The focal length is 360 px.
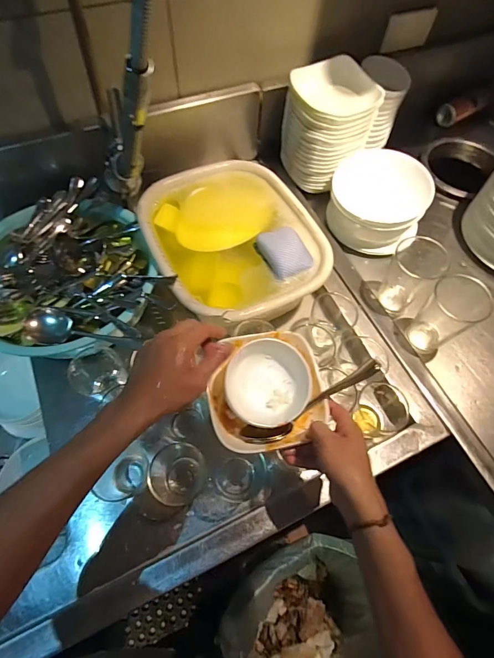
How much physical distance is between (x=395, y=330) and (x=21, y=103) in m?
0.741

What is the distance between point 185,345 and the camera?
0.387 metres

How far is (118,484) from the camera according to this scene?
0.557 m

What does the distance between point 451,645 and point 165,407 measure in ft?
1.112

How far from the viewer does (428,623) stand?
1.076 feet

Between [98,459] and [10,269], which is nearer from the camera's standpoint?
[98,459]

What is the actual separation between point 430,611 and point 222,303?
45.8 centimetres

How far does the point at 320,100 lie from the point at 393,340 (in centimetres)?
51.5

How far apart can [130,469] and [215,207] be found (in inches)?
19.48

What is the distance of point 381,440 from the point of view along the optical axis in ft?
1.886

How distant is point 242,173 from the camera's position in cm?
70.9

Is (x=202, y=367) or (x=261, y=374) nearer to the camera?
(x=202, y=367)

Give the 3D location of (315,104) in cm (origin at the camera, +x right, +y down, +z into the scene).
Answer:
(14.1, -46.4, 74.5)

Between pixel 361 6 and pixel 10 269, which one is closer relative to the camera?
pixel 10 269

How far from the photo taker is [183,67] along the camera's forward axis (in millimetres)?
656

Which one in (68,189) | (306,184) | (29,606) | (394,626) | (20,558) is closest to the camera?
(20,558)

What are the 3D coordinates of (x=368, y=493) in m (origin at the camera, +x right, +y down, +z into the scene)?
(0.125, 0.169, 0.372)

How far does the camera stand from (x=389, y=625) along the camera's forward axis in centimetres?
34.1

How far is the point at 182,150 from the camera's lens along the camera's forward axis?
2.552 feet

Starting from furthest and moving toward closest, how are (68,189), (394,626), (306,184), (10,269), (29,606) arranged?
(306,184), (68,189), (10,269), (29,606), (394,626)

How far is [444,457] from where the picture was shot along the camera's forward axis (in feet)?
3.048

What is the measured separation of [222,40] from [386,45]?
1.252ft

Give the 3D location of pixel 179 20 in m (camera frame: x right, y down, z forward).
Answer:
(-0.112, -0.511, 0.597)
